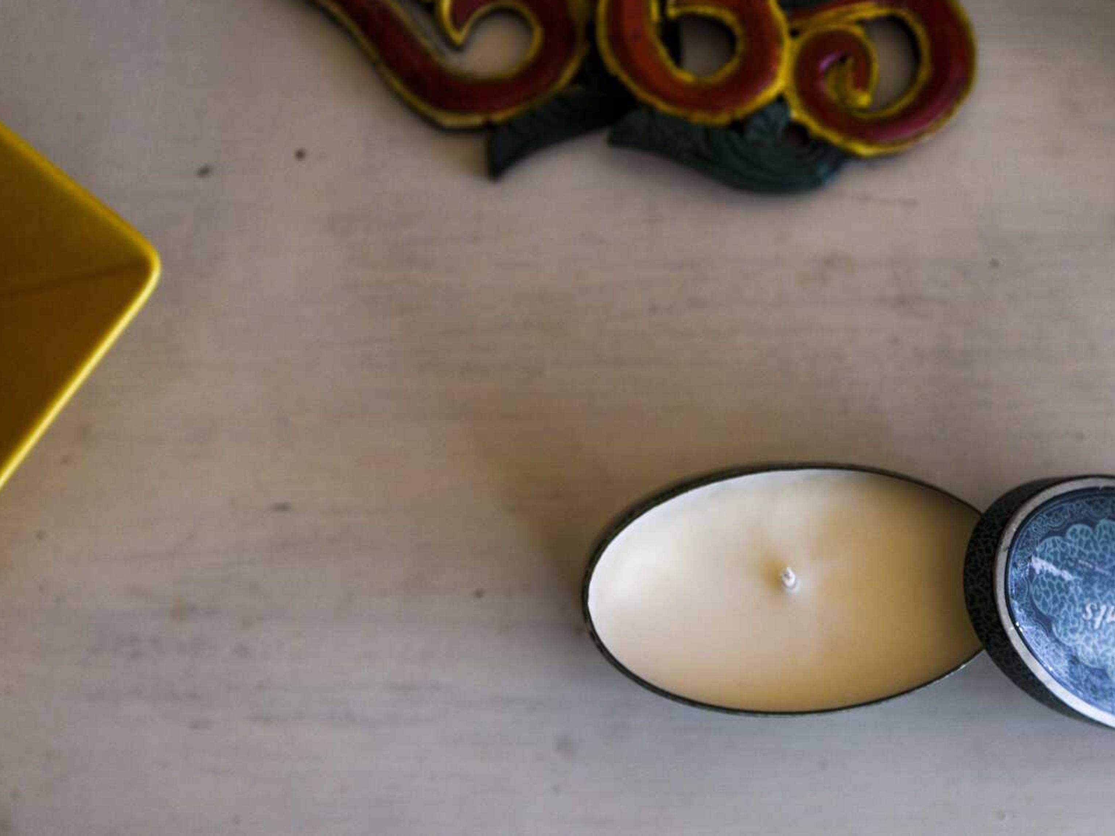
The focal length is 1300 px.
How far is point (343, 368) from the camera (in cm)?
34.9
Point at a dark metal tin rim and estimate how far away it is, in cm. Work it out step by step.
Location: (699, 485)
Opposite edges: (581, 583), (979, 515)
Size in the image = √((979 - 581)² + (583 - 515)²) = 404 px
Physical size ≈ 9.6 cm
Depth = focal length × physical size / size in the image = 1300 × 9.6 / 404 = 30.9 cm
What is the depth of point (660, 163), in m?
0.357
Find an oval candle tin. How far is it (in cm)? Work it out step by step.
Location: (785, 588)
Opposite edges: (583, 599), (961, 580)
Size in the image = √((961 - 583)² + (599 - 580)²) = 378 px
Physical size ≈ 9.2 cm
Depth = focal length × physical size / size in the image = 1300 × 9.2 / 378 = 31.6 cm
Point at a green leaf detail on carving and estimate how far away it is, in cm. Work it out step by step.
Location: (734, 148)
Opposite edges: (614, 129), (840, 165)
Size in the image = √((840 - 614)² + (165 - 129)²) = 229 px
Physical size ≈ 6.1 cm
Depth = focal length × physical size / size in the image = 1300 × 6.1 / 229 = 34.6 cm
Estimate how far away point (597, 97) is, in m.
0.351
